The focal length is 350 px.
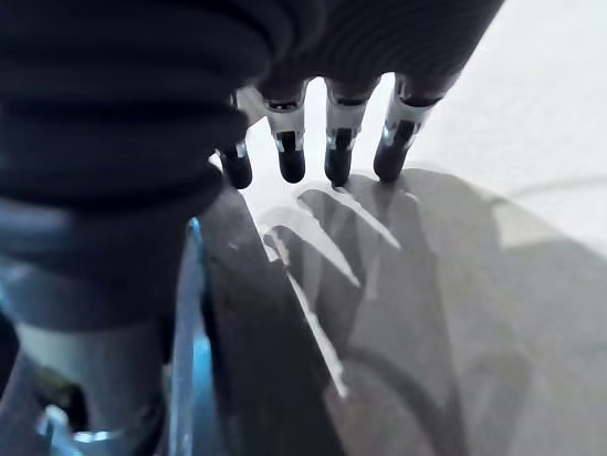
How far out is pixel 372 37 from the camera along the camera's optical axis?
0.067m

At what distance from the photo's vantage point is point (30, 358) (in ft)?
0.226

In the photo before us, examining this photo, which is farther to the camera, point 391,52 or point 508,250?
point 508,250

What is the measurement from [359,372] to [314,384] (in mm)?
21

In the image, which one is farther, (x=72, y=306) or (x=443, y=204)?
(x=443, y=204)

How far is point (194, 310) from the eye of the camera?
0.332 ft

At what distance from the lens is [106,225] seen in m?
0.054

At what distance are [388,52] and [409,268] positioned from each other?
0.076 meters

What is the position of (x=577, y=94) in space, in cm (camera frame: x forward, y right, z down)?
(14.1, 10.6, -5.2)

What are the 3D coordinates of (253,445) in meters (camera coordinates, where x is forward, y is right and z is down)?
(0.080, -0.012, 0.051)

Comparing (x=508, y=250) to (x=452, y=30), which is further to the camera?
(x=508, y=250)

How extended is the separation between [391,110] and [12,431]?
144 millimetres

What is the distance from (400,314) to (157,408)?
3.38 inches

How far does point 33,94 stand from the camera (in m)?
0.044

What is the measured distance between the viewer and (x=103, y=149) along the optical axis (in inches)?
1.88

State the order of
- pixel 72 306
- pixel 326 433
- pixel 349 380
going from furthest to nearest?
pixel 349 380 > pixel 326 433 > pixel 72 306

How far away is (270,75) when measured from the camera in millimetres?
83

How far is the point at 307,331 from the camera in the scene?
0.111 metres

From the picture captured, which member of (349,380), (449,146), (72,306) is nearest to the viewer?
(72,306)

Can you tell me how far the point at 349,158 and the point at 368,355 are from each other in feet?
0.274

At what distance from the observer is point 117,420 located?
0.104 m

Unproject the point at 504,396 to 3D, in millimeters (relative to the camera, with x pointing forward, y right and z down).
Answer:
(94, 54, 45)

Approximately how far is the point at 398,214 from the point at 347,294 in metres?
0.040
